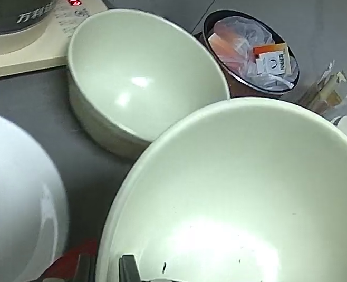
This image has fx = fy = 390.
how far away is the pale green bowl at pixel 144,77 from the camera in this shot
Report lengths in cm. Digits only. -> 38.3
Identify whichever of the spot at pixel 214,8 and the spot at pixel 115,86 lies farther from the camera. -> spot at pixel 214,8
Depth estimate for the spot at pixel 319,6, please. Report lengths in cm. Digits only. -> 81.0
Range to the spot at pixel 198,205 in cm? Digits only. -> 19.8
Estimate depth: the spot at pixel 311,65. Report lengths in cm. Digits only. -> 87.9
